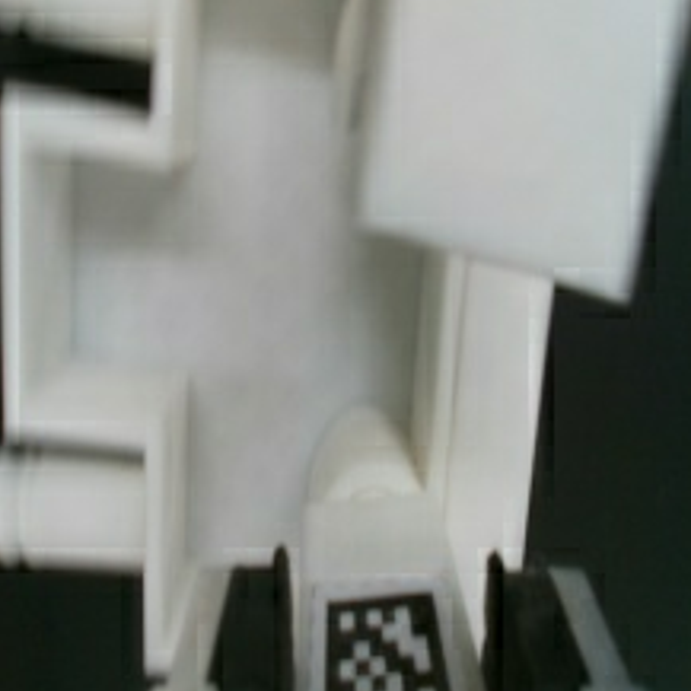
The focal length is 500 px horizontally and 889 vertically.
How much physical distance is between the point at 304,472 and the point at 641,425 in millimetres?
104

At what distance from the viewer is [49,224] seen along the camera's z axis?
0.122 m

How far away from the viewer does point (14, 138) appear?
0.352 ft

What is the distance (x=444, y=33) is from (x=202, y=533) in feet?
0.396

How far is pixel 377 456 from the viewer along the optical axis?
126 mm

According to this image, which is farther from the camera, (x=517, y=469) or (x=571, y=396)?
(x=571, y=396)

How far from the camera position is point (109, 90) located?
131 mm

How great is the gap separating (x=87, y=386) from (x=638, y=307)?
15.4 centimetres

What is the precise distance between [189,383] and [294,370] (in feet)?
0.096

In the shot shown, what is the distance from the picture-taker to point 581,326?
14.8 centimetres

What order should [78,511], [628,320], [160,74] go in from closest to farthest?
[160,74]
[78,511]
[628,320]

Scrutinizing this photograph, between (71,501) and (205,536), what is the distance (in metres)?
0.036

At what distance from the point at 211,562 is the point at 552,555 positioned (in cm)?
10.5

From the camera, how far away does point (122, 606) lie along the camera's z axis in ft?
0.495

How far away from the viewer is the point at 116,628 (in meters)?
0.152

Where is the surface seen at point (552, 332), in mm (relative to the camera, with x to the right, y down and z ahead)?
(61, -2, 148)

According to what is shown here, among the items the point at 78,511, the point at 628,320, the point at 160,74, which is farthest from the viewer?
the point at 628,320

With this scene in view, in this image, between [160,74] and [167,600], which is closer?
[160,74]

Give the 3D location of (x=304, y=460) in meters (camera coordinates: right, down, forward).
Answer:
(-0.012, 0.019, 0.148)

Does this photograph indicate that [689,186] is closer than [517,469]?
No

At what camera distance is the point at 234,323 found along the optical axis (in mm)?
141

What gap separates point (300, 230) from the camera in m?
0.139

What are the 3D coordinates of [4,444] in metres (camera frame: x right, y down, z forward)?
(-0.095, 0.015, 0.142)
